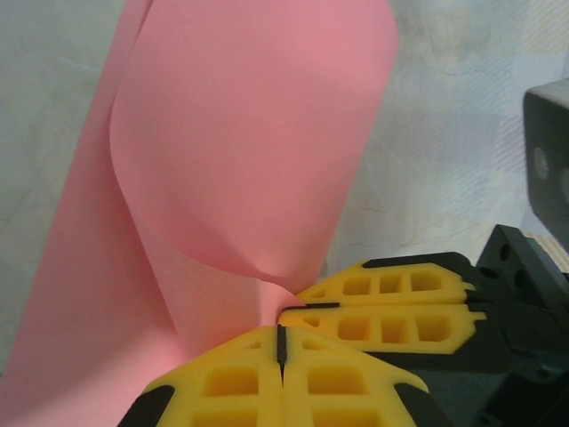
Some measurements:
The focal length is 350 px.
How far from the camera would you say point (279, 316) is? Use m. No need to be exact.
0.12
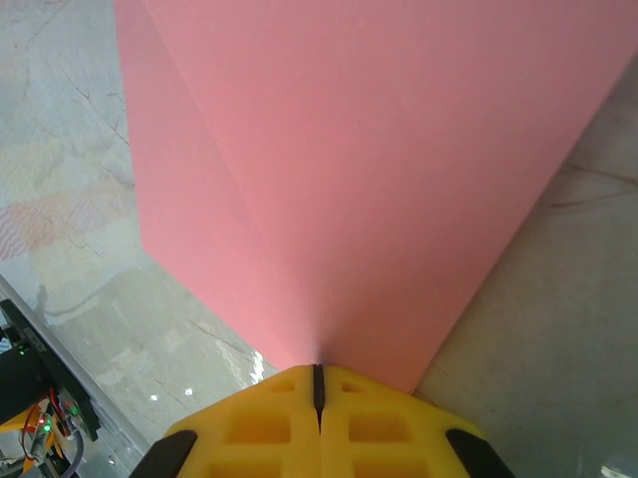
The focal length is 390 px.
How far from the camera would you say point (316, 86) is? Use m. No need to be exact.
0.06
